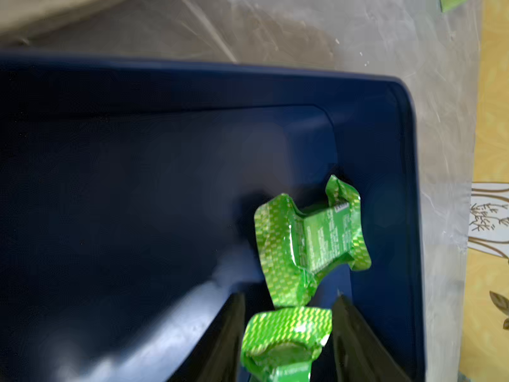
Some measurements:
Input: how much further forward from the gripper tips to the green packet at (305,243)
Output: It's 3.1 centimetres.
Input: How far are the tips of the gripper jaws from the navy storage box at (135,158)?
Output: My estimate: 8.8 centimetres.
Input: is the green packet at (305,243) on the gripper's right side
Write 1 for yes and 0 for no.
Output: 1
